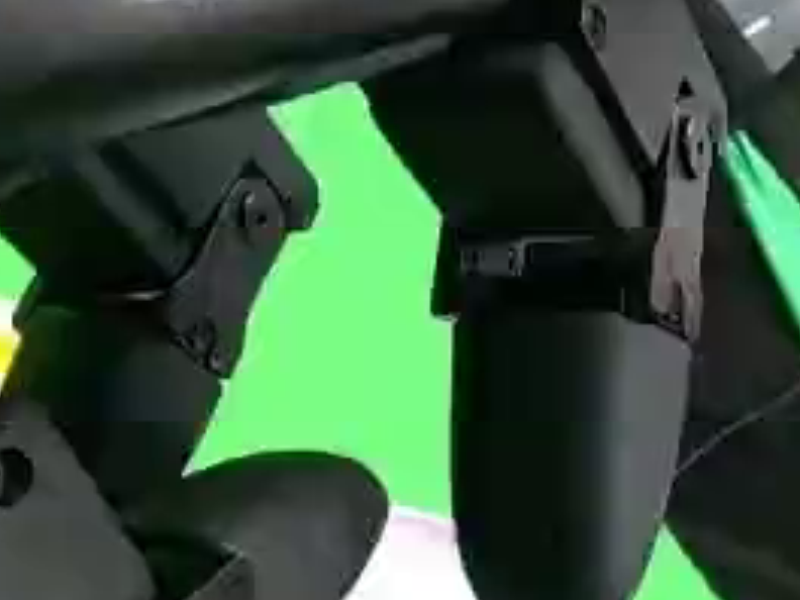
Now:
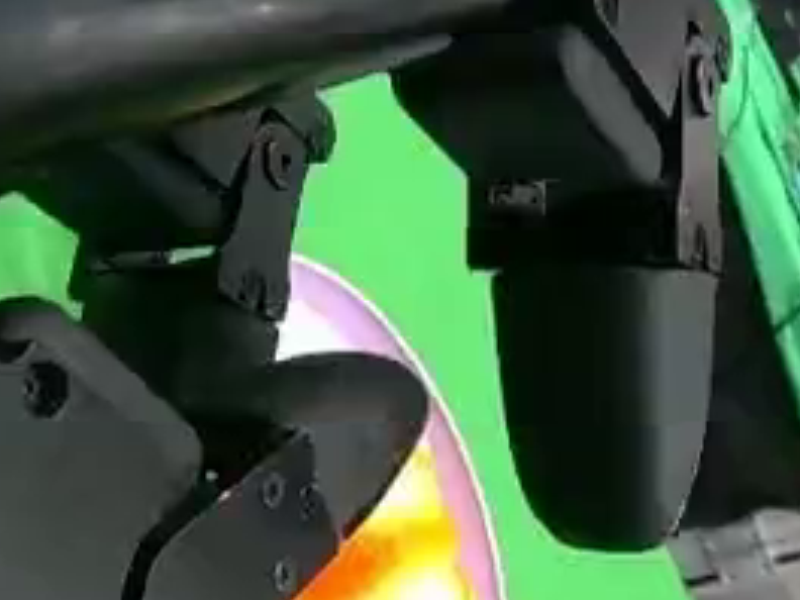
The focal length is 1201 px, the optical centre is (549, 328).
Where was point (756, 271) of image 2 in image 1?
out of view
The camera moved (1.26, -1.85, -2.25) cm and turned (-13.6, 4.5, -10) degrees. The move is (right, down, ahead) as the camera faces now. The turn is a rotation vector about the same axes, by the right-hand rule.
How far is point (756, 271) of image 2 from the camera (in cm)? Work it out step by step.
In image 1: out of view, so can't triangulate
Estimated depth ~ 108.8 cm
